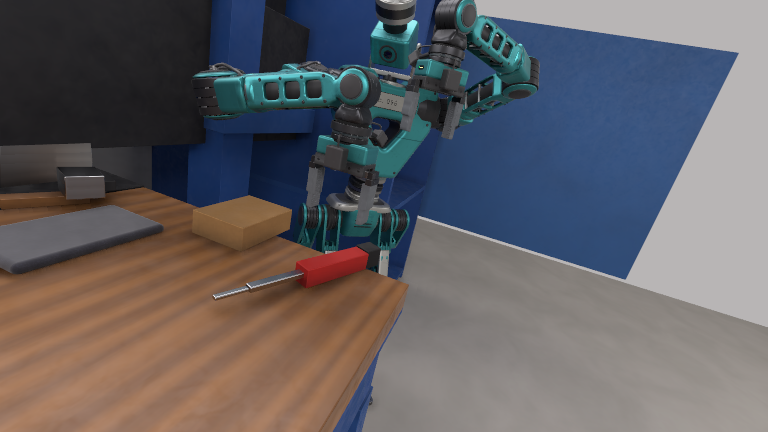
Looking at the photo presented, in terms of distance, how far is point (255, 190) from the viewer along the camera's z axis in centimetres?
171.6

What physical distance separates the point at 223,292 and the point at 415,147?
2.421ft

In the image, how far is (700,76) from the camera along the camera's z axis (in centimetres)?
173.9

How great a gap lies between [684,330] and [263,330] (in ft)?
11.64

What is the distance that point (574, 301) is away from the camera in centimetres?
280.4

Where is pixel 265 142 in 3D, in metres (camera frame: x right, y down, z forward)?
(-0.574, -0.356, 1.630)

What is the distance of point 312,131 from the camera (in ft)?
5.04

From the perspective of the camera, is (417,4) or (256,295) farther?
(417,4)

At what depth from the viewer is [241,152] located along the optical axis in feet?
3.82

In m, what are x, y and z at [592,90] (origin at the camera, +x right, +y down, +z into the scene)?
(1.179, -0.710, 1.903)

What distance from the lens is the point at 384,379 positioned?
5.155 feet

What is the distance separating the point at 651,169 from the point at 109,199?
7.936 ft

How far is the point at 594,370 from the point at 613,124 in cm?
143.0

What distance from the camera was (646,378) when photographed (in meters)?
2.02

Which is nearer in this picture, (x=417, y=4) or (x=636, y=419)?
(x=417, y=4)

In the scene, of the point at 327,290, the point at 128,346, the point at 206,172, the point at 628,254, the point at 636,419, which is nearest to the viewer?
the point at 128,346

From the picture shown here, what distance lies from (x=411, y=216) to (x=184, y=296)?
6.482 feet

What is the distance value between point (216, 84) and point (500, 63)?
566 millimetres

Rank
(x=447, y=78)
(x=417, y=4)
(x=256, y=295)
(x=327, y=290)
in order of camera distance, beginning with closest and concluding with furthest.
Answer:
(x=256, y=295), (x=327, y=290), (x=447, y=78), (x=417, y=4)

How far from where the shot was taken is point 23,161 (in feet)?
2.25

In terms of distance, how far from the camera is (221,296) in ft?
1.53

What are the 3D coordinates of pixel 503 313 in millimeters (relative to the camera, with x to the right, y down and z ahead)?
(842, 687, 2371)

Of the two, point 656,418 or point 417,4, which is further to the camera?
point 656,418
